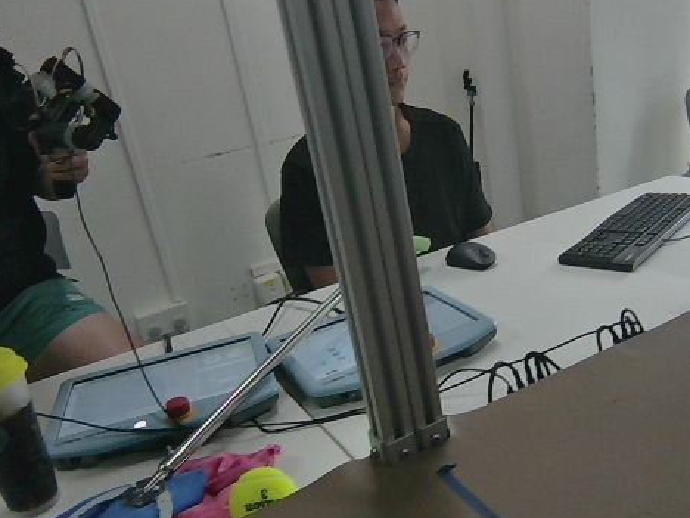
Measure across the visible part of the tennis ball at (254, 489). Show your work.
Physical span ~ 5.8 cm
Edge pixels: (229, 501), (286, 475)
Apparent span = sqrt((286 - 229)**2 + (501 - 475)**2) = 63 px
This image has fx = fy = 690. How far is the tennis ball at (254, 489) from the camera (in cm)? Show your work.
Depth = focal length * physical span / apparent span = 690 * 5.8 / 63 = 63.5 cm
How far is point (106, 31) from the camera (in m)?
2.09
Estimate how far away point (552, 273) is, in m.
1.21
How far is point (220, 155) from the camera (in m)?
2.35
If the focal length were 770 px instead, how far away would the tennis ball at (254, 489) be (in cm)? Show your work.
Depth = focal length * physical span / apparent span = 770 * 5.8 / 63 = 70.9 cm
